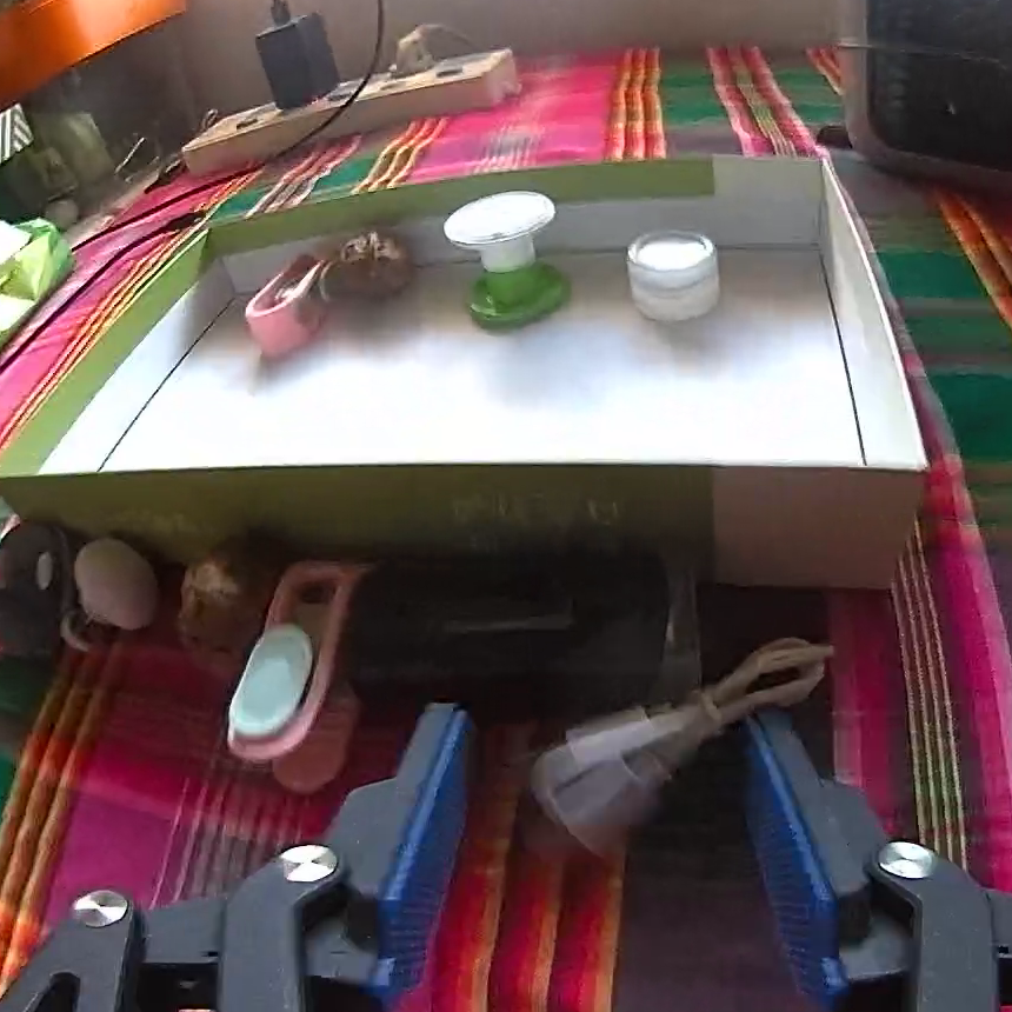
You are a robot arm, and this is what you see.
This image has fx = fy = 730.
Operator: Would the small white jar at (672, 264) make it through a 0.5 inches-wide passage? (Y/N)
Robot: N
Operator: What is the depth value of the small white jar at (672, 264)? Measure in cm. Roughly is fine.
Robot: 20
